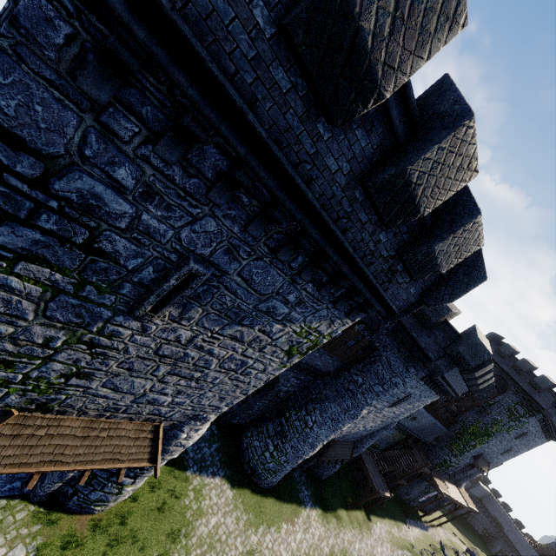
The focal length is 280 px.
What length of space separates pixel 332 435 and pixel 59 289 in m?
18.5

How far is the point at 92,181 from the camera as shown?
4.01m

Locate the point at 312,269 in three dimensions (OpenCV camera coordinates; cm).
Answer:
(83, -20, 673)

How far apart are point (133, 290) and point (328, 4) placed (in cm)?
532

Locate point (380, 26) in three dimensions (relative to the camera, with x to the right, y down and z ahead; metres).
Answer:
(1.11, -2.72, 3.00)

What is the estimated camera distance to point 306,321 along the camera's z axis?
8484mm

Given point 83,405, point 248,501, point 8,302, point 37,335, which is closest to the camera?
point 8,302

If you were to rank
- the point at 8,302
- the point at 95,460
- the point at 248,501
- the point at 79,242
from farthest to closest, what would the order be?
the point at 248,501, the point at 95,460, the point at 8,302, the point at 79,242

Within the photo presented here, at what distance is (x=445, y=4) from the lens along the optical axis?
3.06m

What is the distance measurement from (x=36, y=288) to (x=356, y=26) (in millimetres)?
6116

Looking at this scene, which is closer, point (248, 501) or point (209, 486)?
point (209, 486)

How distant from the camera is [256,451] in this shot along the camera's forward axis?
19.3m

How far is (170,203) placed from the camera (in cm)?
461

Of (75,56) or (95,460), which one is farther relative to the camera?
(95,460)

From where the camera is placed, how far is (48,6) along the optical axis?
285 centimetres

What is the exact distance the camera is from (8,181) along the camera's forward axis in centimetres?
369

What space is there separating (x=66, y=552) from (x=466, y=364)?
19663 millimetres

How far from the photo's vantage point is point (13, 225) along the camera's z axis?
160 inches

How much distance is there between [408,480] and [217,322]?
38312 millimetres

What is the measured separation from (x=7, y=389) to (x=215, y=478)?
47.7ft

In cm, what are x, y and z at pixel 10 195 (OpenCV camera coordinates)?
(-366, -113, 381)

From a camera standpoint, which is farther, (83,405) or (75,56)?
(83,405)

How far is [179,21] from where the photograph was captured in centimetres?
280
